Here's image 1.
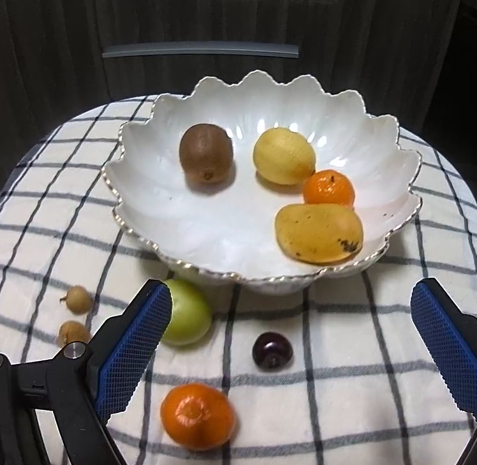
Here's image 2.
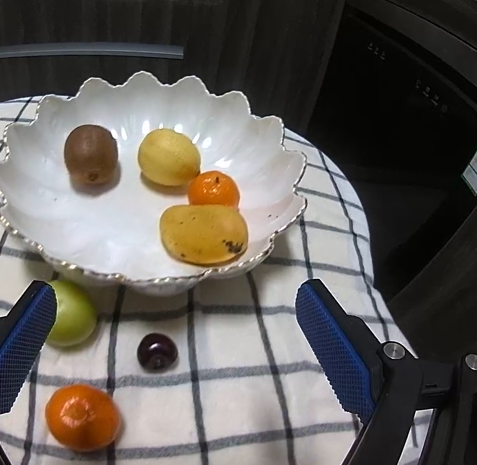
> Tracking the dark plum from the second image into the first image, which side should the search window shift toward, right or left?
right
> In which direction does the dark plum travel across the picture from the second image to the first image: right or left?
right
